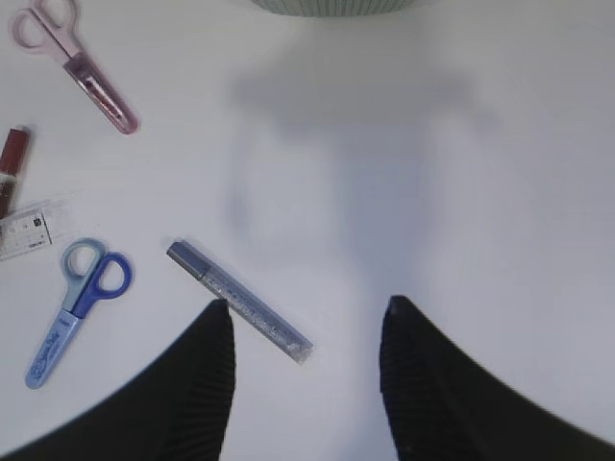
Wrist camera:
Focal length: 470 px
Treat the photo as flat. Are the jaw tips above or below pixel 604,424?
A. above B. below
A. above

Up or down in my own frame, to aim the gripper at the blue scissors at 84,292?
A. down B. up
A. down

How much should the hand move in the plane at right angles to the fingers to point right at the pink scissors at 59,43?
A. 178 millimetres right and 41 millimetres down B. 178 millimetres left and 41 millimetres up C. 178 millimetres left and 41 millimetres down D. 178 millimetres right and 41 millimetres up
B. 178 millimetres left and 41 millimetres up

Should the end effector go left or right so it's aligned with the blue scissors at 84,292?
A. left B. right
A. left

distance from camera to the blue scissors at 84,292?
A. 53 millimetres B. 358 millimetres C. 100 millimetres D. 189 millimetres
B. 358 millimetres

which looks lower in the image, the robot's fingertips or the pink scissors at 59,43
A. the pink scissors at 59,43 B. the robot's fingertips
B. the robot's fingertips

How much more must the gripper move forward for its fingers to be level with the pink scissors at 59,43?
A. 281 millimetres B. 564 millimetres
A. 281 millimetres

